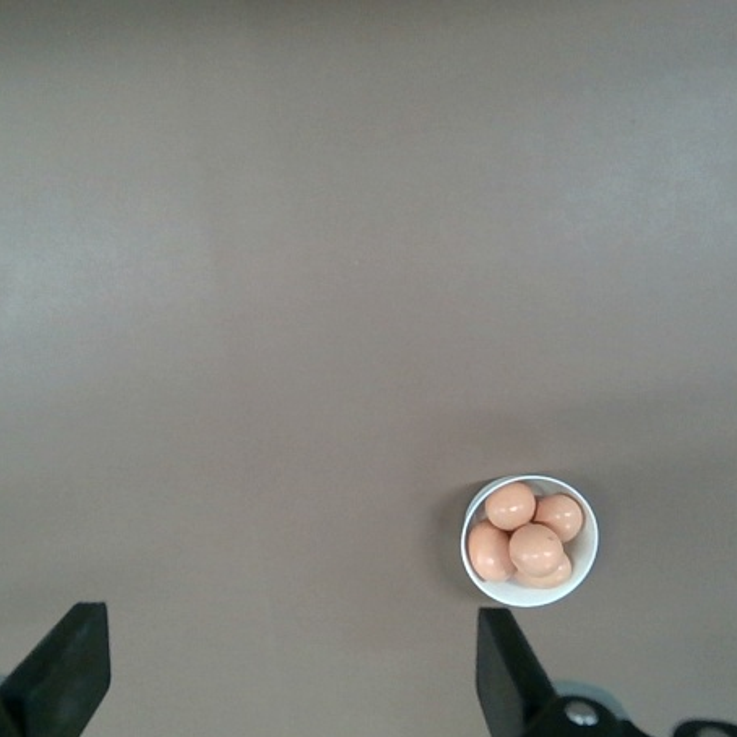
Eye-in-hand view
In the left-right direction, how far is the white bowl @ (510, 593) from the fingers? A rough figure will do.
right 16 centimetres
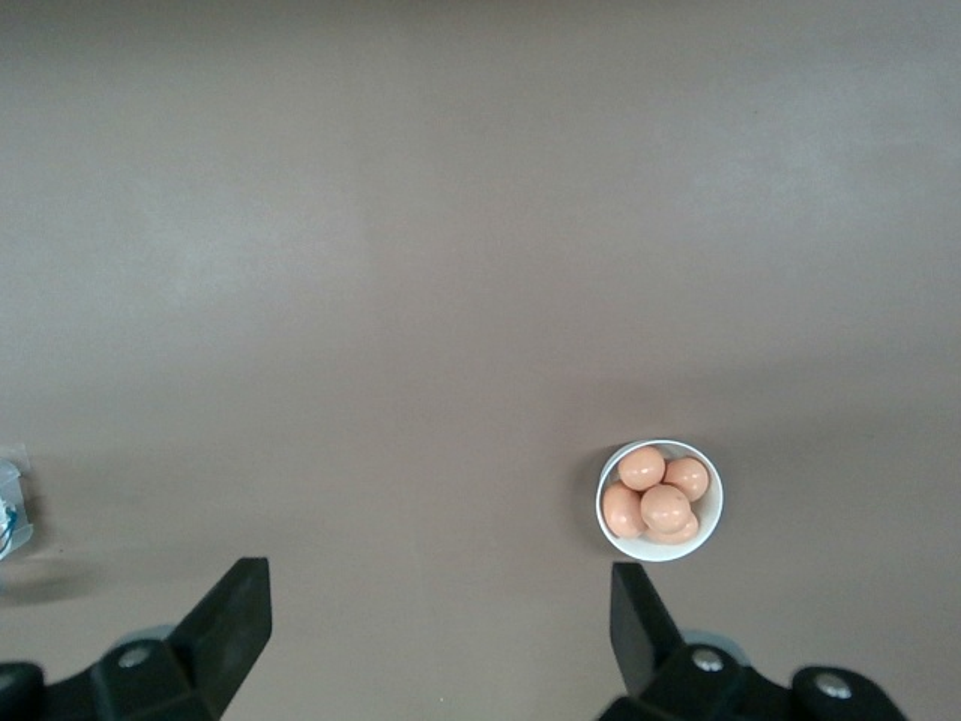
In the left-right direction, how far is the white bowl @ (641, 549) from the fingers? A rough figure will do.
right 16 centimetres
